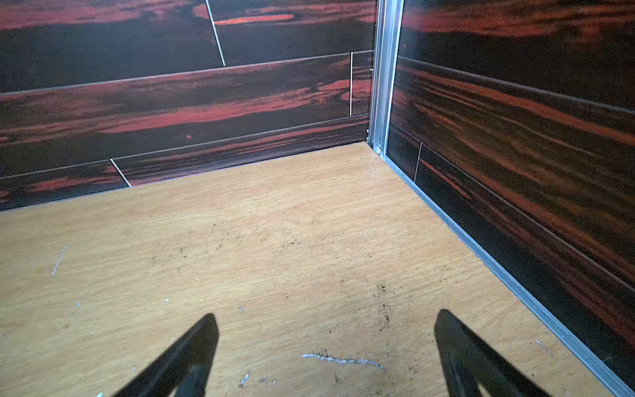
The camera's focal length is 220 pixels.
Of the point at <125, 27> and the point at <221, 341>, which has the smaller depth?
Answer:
The point at <221, 341>
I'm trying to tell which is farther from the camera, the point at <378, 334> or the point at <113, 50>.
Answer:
The point at <113, 50>
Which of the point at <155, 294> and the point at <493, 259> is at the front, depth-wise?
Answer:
The point at <155, 294>
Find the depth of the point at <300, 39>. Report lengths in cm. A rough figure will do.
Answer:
About 39 centimeters
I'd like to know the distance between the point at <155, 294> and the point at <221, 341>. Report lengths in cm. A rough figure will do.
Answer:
About 10 centimeters
